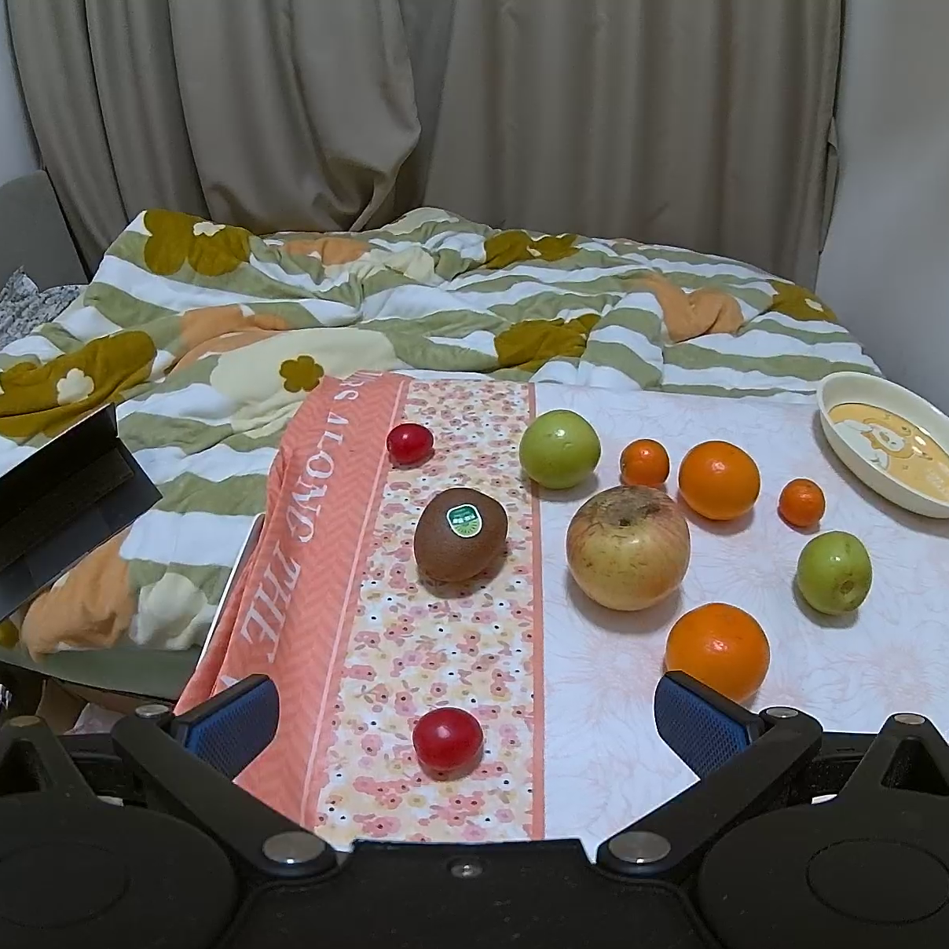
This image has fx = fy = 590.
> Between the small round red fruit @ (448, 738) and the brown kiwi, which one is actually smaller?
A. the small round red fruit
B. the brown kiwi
A. the small round red fruit
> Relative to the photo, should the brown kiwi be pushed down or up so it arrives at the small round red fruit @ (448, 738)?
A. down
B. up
A. down
